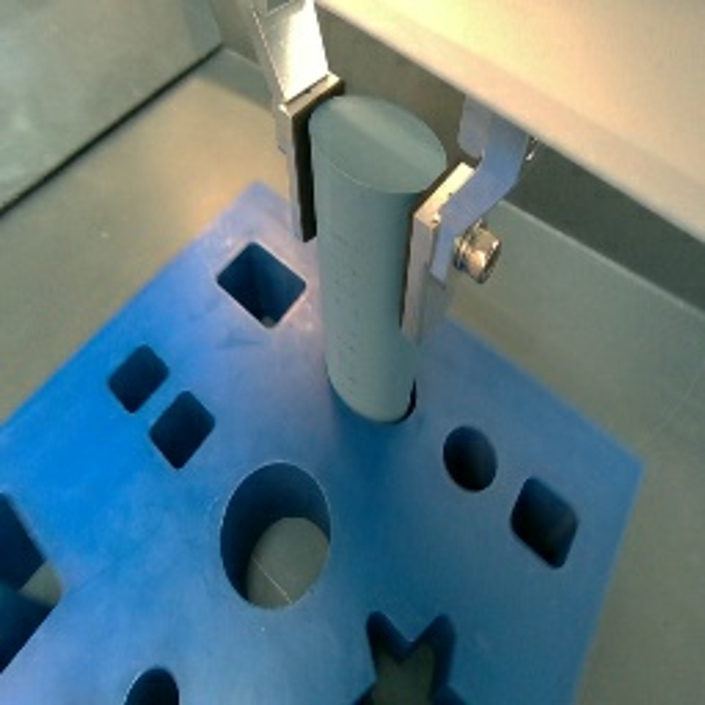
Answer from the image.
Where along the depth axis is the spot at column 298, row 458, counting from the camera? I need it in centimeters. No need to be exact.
Approximately 18 cm
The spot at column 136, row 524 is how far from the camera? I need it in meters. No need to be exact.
Approximately 0.17 m
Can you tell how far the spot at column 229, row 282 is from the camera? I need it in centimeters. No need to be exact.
Approximately 24 cm
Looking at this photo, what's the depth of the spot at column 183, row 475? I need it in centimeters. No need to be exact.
Approximately 18 cm
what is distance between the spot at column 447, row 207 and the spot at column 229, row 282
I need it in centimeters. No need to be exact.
Approximately 16 cm
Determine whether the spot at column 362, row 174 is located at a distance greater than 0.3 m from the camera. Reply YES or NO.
NO
